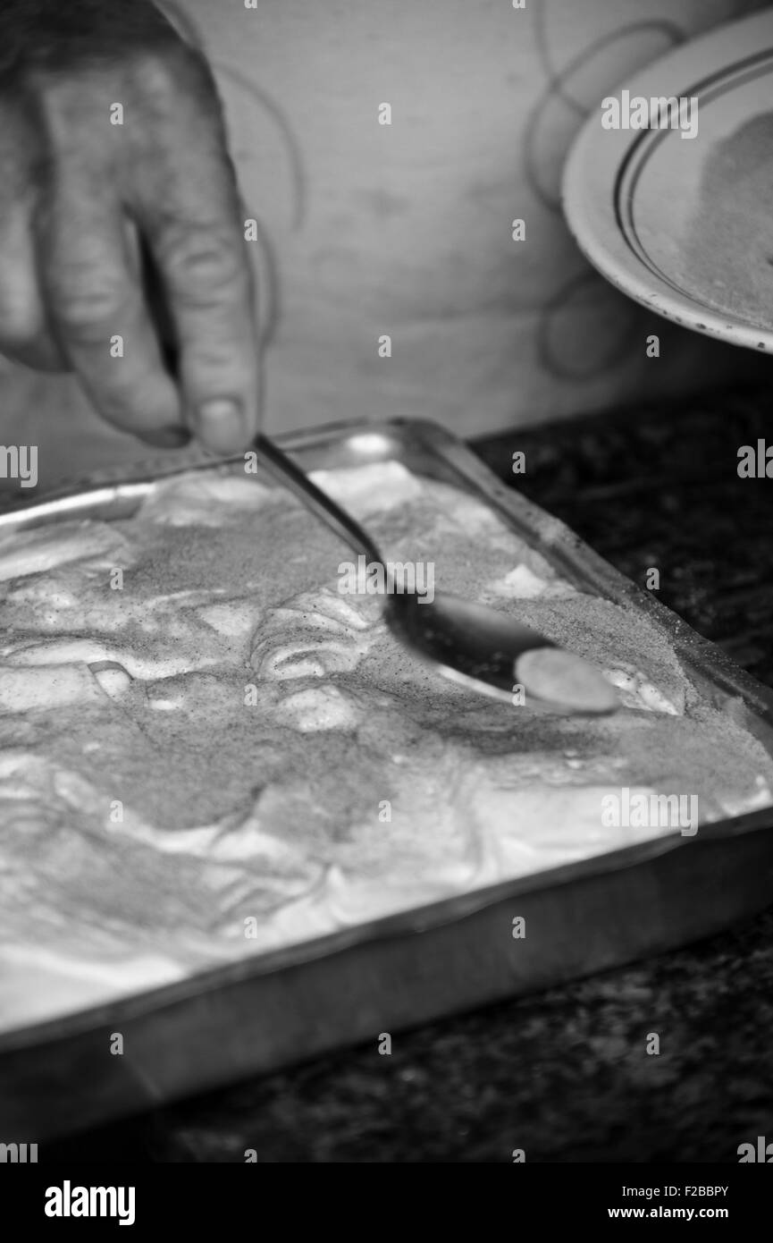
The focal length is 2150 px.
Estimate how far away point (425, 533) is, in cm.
63.6
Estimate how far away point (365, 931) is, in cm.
48.4
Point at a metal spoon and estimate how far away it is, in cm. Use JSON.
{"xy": [458, 623], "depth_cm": 57.3}
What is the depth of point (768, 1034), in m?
0.520
